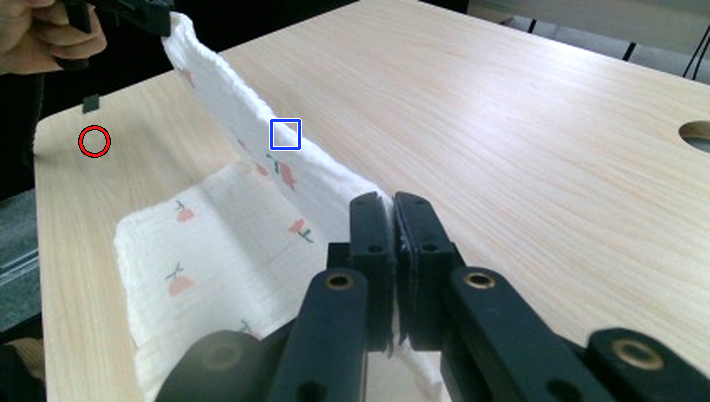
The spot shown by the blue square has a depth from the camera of 169 millimetres.
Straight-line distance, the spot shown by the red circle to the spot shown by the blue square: 378 millimetres.
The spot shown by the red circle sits 426 millimetres from the camera.
